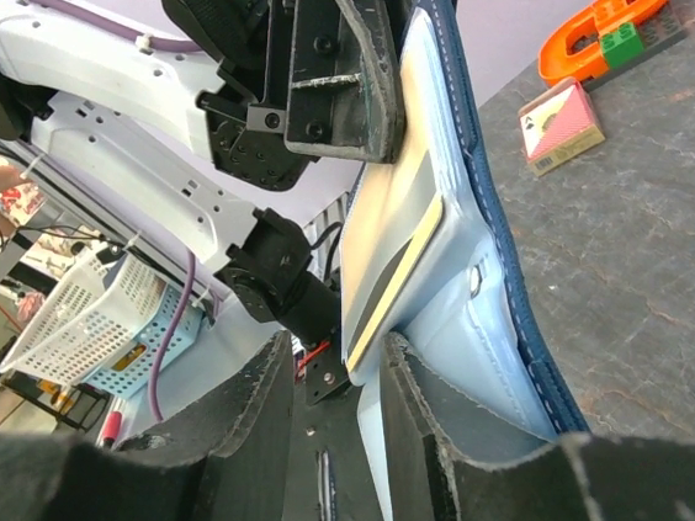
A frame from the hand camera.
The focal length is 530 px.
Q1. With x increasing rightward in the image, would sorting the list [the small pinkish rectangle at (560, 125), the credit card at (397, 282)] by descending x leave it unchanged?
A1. yes

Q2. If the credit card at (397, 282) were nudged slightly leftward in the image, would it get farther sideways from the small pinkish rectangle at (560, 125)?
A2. yes

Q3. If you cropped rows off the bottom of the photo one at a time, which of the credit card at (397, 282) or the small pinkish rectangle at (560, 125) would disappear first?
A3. the credit card

